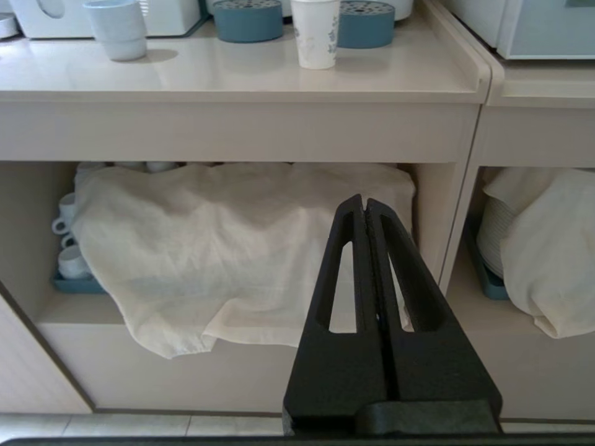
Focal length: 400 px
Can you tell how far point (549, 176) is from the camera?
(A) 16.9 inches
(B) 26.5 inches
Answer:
(B)
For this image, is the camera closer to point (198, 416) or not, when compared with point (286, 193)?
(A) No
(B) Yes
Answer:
(A)
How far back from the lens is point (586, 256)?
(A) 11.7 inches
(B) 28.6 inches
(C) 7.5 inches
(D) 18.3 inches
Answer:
(B)
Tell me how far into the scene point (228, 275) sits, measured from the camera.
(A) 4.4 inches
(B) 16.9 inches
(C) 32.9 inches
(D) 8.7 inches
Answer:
(C)
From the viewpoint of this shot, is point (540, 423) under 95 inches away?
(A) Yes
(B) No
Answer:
(A)
